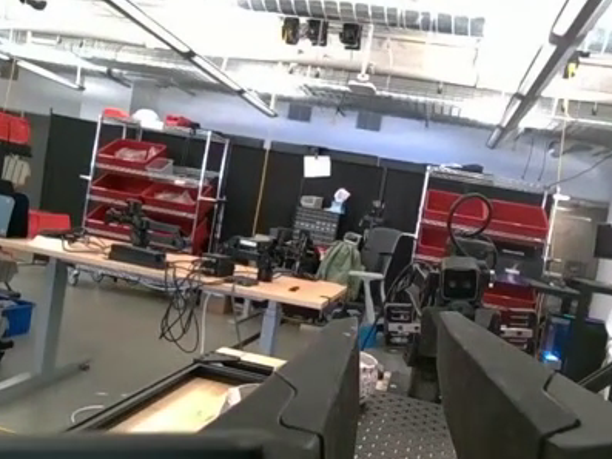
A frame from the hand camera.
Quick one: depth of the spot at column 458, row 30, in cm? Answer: ~365 centimetres.
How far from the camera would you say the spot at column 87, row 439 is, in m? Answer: ~0.04 metres.
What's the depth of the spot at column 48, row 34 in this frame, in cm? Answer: ~517 centimetres.
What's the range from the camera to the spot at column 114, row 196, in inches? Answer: ~207 inches.
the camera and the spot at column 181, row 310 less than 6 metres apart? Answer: Yes.
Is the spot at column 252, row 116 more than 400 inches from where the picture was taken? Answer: No.
